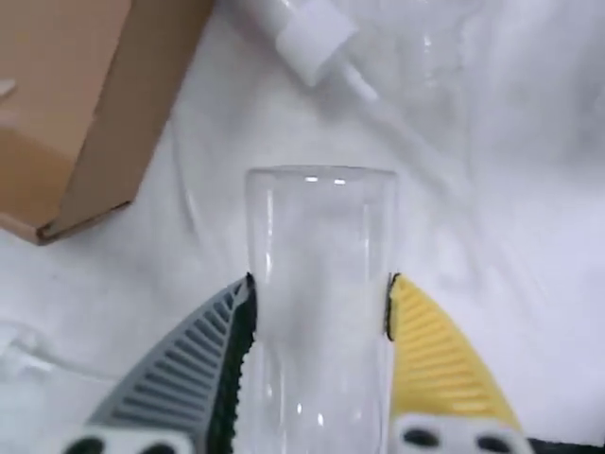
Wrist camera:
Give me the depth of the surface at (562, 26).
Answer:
5.4 inches
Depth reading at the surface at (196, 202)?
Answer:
6.6 inches
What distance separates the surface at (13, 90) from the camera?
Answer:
6.4 inches
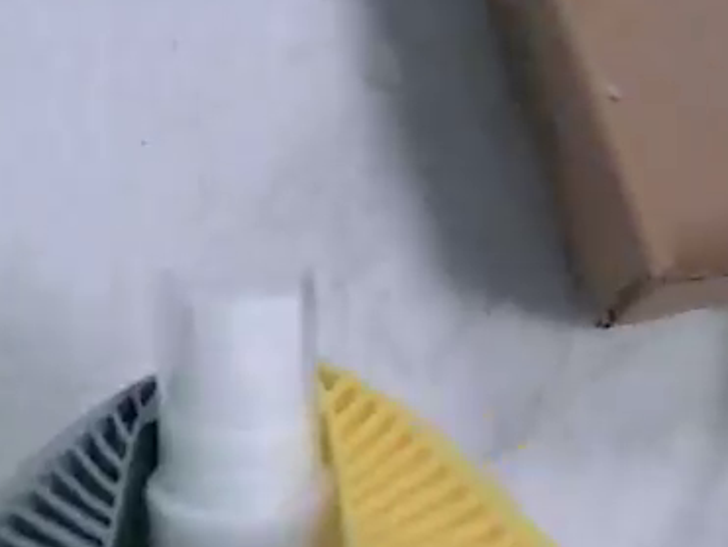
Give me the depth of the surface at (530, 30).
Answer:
7.9 inches
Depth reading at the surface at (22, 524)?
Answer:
3.6 inches
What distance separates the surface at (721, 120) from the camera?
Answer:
8.7 inches
